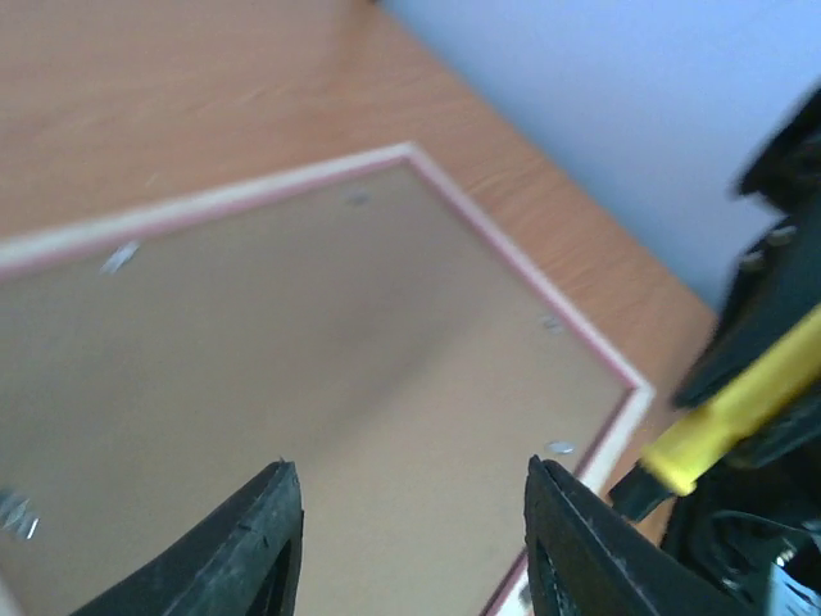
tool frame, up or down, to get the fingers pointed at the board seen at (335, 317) Down.
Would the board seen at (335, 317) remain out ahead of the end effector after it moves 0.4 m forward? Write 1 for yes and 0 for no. 0
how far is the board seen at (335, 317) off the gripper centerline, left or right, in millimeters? 54 mm left.
